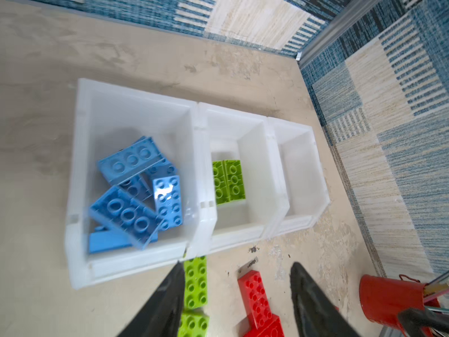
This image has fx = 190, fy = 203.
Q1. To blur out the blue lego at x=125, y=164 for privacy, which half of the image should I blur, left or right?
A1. Left.

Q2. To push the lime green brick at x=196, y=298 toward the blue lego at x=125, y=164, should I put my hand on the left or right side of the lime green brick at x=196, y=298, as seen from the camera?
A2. Right.

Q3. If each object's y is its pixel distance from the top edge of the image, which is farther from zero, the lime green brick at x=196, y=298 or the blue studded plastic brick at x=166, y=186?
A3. The lime green brick.

